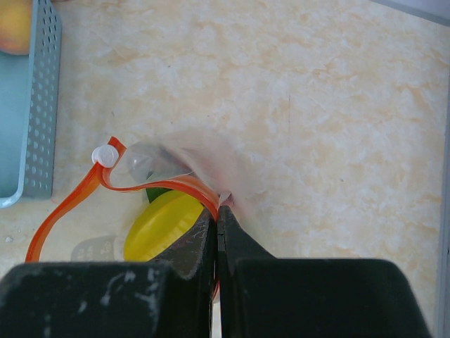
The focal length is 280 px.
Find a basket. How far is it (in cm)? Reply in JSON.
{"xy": [29, 77], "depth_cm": 29.9}
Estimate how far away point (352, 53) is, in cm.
46.7
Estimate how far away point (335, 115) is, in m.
0.439
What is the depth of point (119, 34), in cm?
41.6
